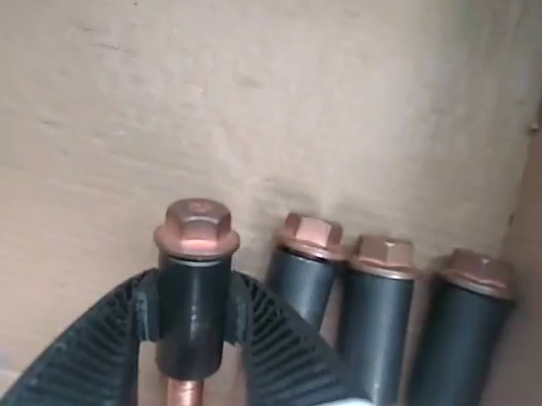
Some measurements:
Suppose this photo were printed on window glass so it reads correctly from indoors. Seen from outdoors, is the copper bolt at pixel column 184, row 392 to the left or right of the copper-coloured bolt at pixel column 311, row 236?

right

Scanning the picture right to left like Arabic text, which would you reach first, the copper bolt at pixel column 184, row 392 or the copper-coloured bolt at pixel column 311, row 236?

the copper-coloured bolt

